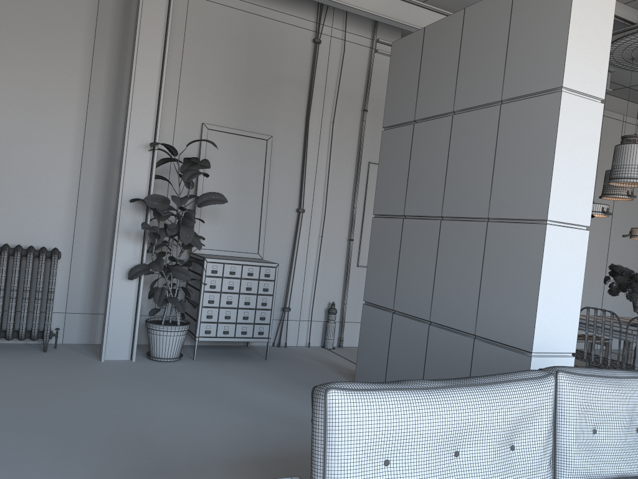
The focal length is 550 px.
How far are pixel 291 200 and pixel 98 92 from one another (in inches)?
93.2

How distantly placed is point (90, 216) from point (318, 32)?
3.32 meters

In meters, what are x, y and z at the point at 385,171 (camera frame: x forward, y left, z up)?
(5.08, -0.62, 0.62)

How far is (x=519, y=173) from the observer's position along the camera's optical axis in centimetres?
362

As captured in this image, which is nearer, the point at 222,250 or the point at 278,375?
the point at 278,375

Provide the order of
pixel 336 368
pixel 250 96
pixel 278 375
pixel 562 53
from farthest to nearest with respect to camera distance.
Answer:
pixel 250 96 > pixel 336 368 > pixel 278 375 > pixel 562 53

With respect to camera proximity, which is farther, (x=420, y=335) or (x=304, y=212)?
(x=304, y=212)

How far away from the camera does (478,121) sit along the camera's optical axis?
4.03m

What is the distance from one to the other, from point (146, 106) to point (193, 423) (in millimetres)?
2957

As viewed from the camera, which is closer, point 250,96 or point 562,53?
point 562,53

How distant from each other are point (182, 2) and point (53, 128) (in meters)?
1.89

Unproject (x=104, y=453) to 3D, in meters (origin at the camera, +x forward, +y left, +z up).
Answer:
(3.15, 1.22, -1.22)

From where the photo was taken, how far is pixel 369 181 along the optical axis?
7.00 meters

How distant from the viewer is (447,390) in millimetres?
1897

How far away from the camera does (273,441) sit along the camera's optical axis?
11.8 feet

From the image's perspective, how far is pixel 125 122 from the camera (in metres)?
5.12

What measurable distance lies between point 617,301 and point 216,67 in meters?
7.50

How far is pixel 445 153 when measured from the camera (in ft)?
14.2

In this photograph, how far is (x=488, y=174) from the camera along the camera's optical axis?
3878 mm

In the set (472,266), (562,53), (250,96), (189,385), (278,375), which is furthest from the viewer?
(250,96)

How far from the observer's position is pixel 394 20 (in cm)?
624

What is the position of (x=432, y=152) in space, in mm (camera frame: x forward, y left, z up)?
(4477, -921, 704)

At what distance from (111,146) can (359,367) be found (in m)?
3.33
